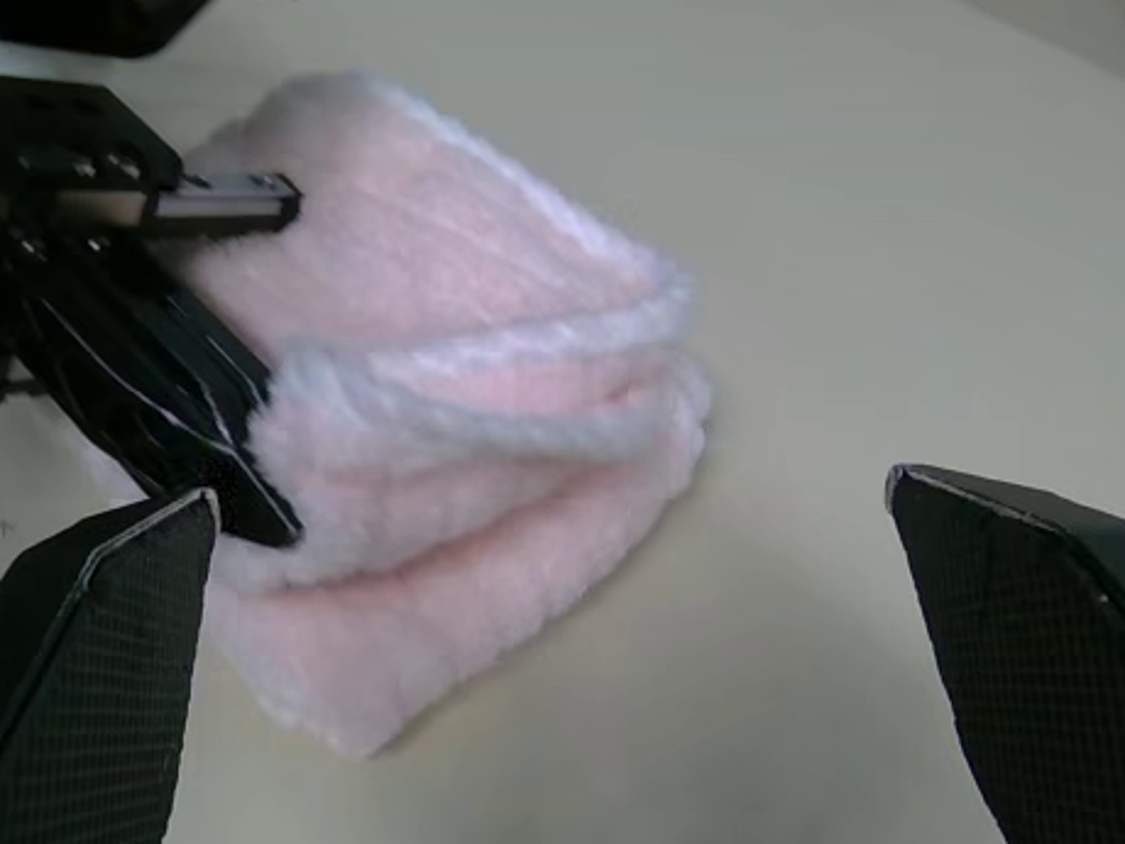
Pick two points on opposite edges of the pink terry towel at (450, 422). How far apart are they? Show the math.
Physical span ≈ 13.9 cm
Edges: (427, 106), (469, 677)
Span in the image = √((469 − 427)² + (677 − 106)²) = 573 px
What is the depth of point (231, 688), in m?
0.200
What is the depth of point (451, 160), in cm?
23.6
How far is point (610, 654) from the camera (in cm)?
21.2
